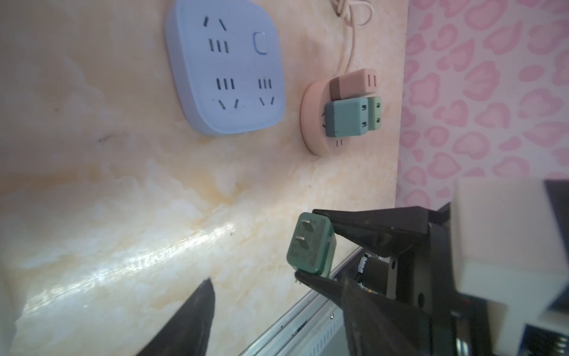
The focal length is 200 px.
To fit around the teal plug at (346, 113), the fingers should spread 5.0 cm.
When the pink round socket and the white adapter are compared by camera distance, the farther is the pink round socket.
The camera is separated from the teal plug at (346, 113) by 23.7 cm.
